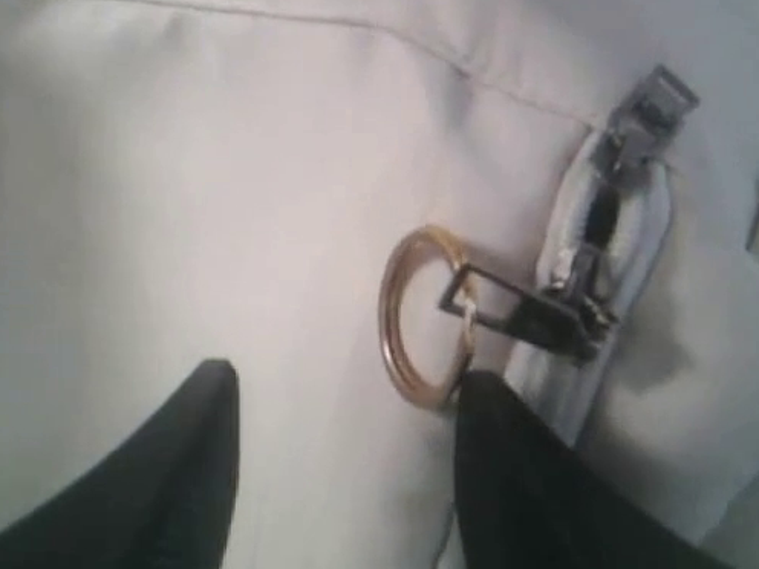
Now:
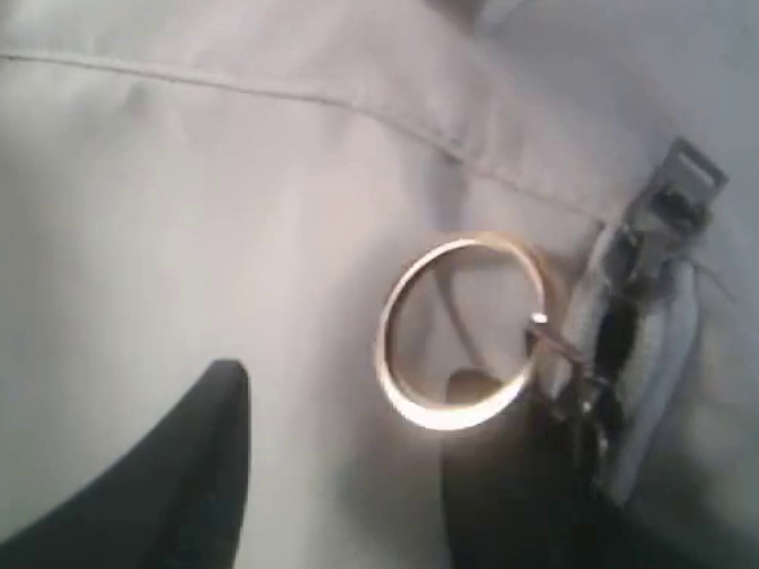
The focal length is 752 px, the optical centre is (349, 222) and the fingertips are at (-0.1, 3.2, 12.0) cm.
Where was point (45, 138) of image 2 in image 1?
[83, 69]
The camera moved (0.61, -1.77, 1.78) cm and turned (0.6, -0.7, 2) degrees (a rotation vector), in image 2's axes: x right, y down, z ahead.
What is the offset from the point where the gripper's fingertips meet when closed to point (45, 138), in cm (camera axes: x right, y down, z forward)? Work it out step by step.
In image 1: (83, 69)
Lens distortion: small
Without the rotation = (83, 69) rotated by (-0.6, 0.7, -2) degrees = (89, 87)
Shift in y = 87 − 138 = -51 px
Pixels from centre = 87 − 222 = -135 px
Depth = (focal length × move down − pixels from centre × move ahead) / shift = (752 × (-1.77) − (-135) × 1.78) / (-51) = (-1331.04 − (-240.3)) / (-51) = -1090.74 / (-51) = 21.4 cm
Right of the camera = (x − centre x) × depth / focal length = (45 − 349) × 21.4 / 752 = -8.7 cm
Down from the camera = (y − centre y) × depth / focal length = (138 − 222) × 21.4 / 752 = -2.4 cm
From the fingertips = (right, down, depth) − fingertips = (-8.7, -2.4, 21.4) − (-0.1, 3.2, 12.0) = (-8.6, -5.6, 9.4) cm
Would the fingertips close on that exact spot? no
